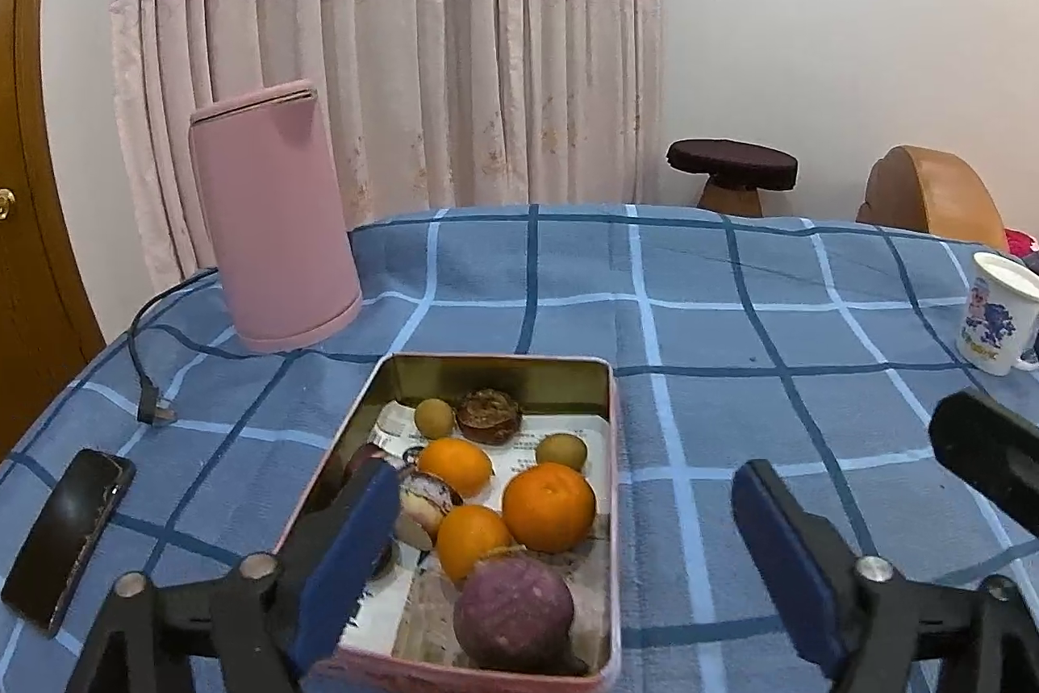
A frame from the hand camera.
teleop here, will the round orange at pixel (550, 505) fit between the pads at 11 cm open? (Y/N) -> Y
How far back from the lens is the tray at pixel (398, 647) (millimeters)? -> approximately 183 mm
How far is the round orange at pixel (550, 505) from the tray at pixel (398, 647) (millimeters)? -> approximately 101 mm
